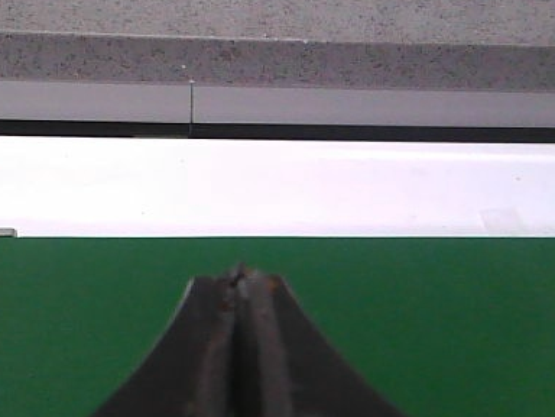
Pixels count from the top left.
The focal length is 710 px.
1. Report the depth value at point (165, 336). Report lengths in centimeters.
Somewhere near 9.3cm.
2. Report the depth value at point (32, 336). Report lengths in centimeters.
Somewhere near 33.9cm.
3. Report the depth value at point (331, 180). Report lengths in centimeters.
Somewhere near 53.7cm.
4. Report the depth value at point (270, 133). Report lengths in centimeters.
Somewhere near 56.7cm.
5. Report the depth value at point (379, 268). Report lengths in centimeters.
Somewhere near 38.9cm.
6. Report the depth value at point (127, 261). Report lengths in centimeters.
Somewhere near 37.6cm.
